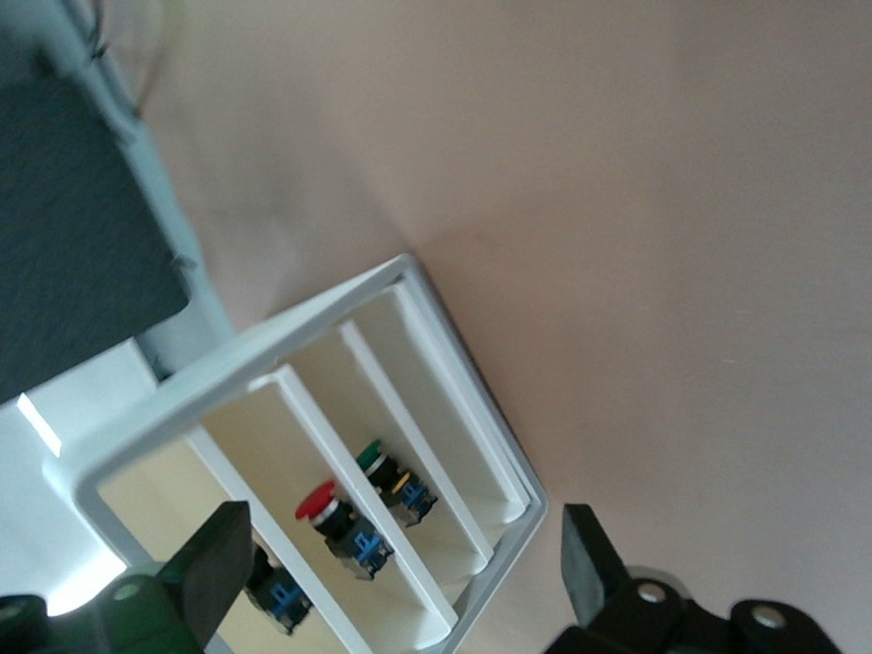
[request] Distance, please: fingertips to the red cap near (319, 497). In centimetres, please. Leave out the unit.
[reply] 26.6
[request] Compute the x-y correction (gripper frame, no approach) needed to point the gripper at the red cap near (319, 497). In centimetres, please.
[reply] left by 8.4, then down by 8.7
